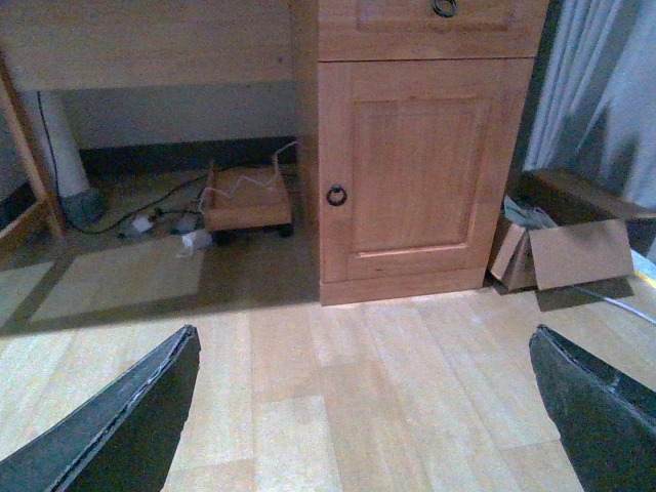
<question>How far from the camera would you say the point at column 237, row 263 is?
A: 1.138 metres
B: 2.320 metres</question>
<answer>A</answer>
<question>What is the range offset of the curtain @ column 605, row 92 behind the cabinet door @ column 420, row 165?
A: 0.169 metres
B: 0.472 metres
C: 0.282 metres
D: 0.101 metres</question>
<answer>A</answer>
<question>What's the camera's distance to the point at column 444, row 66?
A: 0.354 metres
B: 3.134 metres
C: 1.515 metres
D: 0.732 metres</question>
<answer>D</answer>
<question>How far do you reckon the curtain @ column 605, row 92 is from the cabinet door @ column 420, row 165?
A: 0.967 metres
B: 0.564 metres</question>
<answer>B</answer>
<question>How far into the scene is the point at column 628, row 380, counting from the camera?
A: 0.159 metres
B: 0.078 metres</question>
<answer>B</answer>
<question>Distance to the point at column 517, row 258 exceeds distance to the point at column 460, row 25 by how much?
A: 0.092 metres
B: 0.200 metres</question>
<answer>B</answer>
